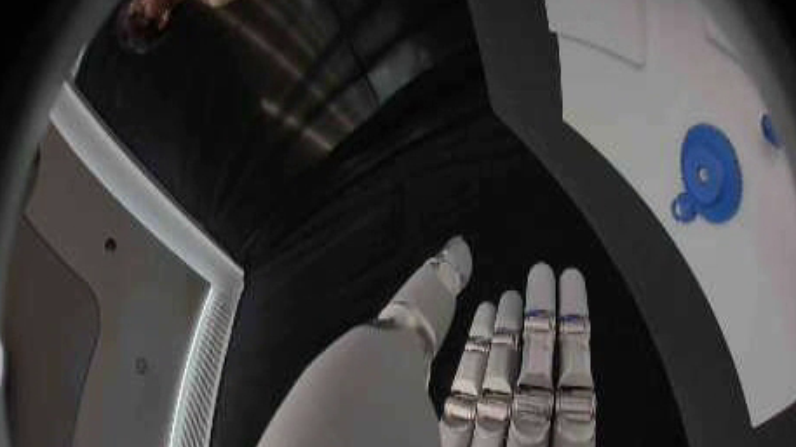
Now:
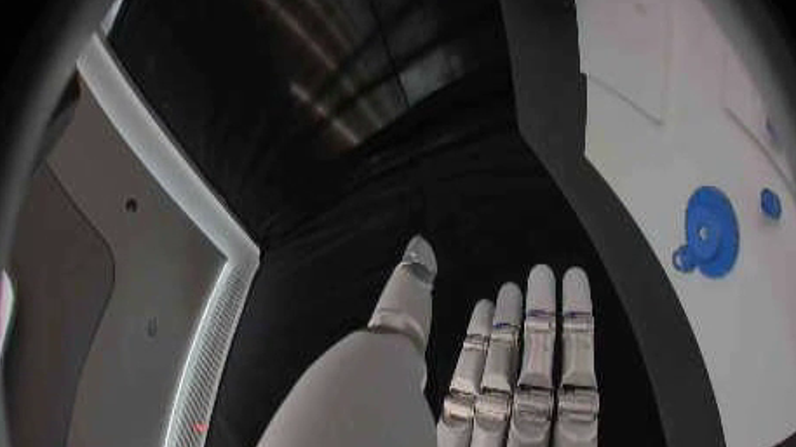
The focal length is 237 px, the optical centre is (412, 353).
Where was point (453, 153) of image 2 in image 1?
[429, 147]
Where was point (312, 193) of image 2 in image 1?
[290, 207]
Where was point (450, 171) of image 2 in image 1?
[427, 165]
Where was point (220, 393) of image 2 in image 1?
[215, 423]
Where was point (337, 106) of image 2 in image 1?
[307, 116]
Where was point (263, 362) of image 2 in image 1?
[255, 385]
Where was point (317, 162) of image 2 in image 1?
[292, 175]
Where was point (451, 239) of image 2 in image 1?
[434, 233]
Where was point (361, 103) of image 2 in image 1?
[331, 108]
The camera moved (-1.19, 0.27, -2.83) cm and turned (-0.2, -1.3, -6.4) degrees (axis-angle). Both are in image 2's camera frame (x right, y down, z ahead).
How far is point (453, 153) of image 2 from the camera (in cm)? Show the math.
Match in image 1: (429, 147)
Lens distortion: too large to triangulate
Depth by eye ≈ 103.0 cm
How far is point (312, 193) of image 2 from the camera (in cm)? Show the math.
Match in image 1: (290, 207)
Lens distortion: too large to triangulate
Depth by eye ≈ 133.4 cm
